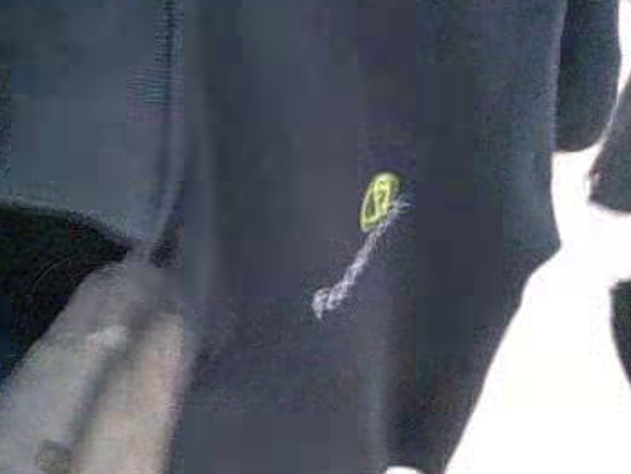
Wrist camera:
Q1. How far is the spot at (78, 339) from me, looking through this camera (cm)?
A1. Approximately 7.2 cm.

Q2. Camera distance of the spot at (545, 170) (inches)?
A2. The spot at (545, 170) sits about 13.8 in away.

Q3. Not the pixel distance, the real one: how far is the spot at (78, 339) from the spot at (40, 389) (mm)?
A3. roughly 8 mm

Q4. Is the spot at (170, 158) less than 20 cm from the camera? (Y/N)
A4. Y.

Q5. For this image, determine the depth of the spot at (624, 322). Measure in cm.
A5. Depth: 9.9 cm.

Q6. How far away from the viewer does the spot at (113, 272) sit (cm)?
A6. It's 8.3 cm away.

